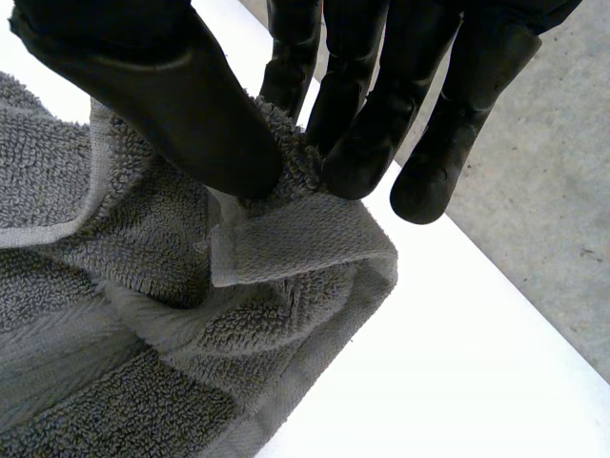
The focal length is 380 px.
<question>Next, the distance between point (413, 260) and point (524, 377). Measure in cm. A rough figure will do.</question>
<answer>Approximately 16 cm</answer>
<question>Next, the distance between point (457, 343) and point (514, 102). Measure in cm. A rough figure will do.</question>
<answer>Approximately 38 cm</answer>
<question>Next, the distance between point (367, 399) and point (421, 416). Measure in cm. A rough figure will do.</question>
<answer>Approximately 5 cm</answer>
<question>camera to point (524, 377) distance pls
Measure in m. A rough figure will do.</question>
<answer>Approximately 0.39 m</answer>
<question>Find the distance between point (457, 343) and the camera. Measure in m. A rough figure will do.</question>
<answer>Approximately 0.34 m</answer>
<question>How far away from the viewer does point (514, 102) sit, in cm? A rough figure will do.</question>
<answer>Approximately 54 cm</answer>
